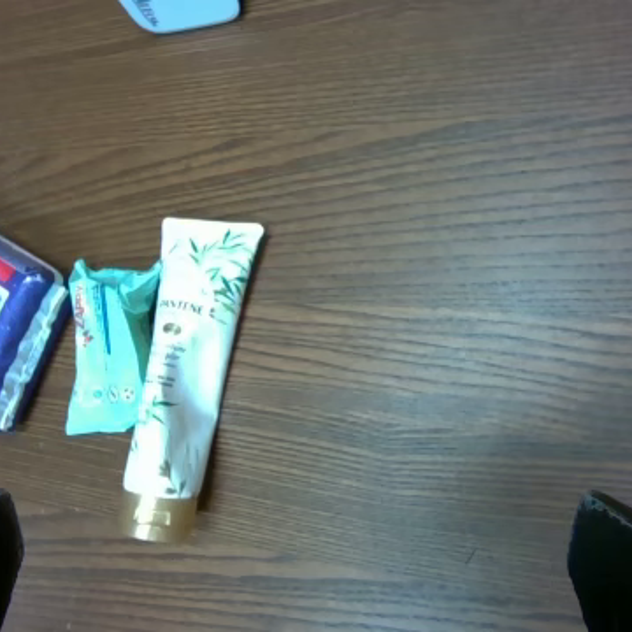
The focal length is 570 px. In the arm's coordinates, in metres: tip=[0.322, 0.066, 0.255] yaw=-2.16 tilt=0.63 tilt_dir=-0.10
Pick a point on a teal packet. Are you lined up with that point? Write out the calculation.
Teal packet: at (111, 292)
Spot straight below the gripper: (436, 421)
Offset right in the image ≈ -0.215 m
Offset up in the image ≈ 0.085 m
Image right, in the arm's axes = (cos(yaw), sin(yaw)) = (cos(-2.16), sin(-2.16)) = (-0.556, -0.831)
Image up, in the arm's axes = (-sin(yaw), cos(yaw)) = (0.831, -0.556)
Move = offset right · image right + offset up · image up = -0.215 · (-0.556, -0.831) + 0.085 · (0.831, -0.556) = (0.190, 0.131) m
Goal = tip + move = (0.322, 0.066) + (0.190, 0.131) = (0.512, 0.197) m
Distance to move = √(0.190² + 0.131²) = 0.231 m
Lined up (within 0.02 m)? 0.231 ≥ 0.02, so no
